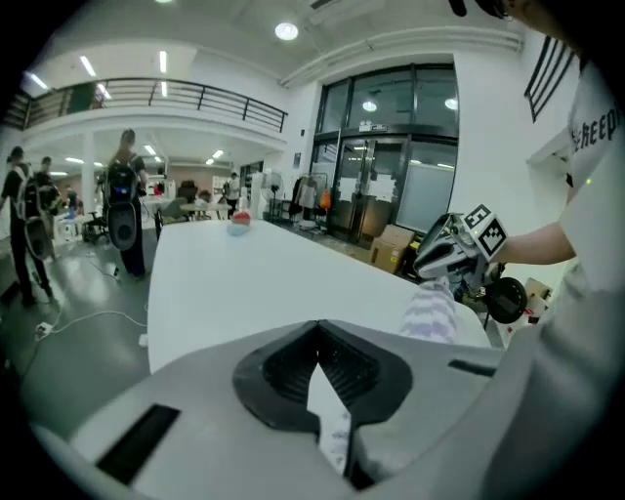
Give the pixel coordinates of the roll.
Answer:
[431, 312]

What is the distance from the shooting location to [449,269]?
23.7 centimetres

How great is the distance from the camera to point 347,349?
0.075 metres
